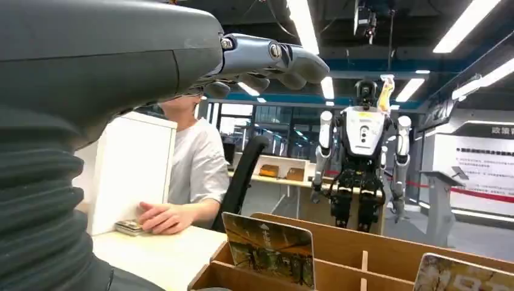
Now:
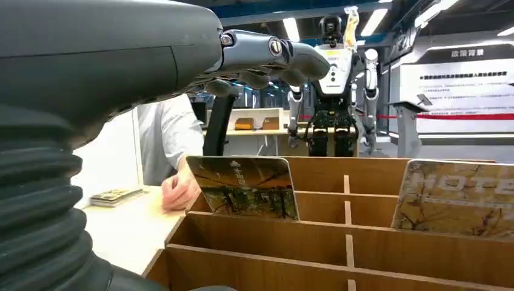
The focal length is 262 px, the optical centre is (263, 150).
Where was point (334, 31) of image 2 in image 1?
[369, 95]
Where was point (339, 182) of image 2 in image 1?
[358, 256]
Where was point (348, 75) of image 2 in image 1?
[379, 138]
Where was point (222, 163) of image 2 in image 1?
[253, 224]
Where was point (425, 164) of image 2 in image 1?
[440, 260]
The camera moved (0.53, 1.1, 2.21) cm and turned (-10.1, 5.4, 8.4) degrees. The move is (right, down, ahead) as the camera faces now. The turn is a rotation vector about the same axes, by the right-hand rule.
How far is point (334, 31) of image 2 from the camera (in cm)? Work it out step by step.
Match in image 1: (369, 95)
Lens distortion: small
Corrected for the turn = (369, 95) rotated by (10.1, -5.4, -8.4) degrees = (334, 33)
Parallax in y = 33 - 31 = 2 px, too small to triangulate
Depth: about 189.4 cm
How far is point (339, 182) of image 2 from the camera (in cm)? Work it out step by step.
Match in image 1: (358, 256)
Lens distortion: small
Corrected for the turn = (358, 256) rotated by (10.1, -5.4, -8.4) degrees = (337, 191)
Parallax in y = 191 - 182 = 9 px, too small to triangulate
Depth: about 19.9 cm
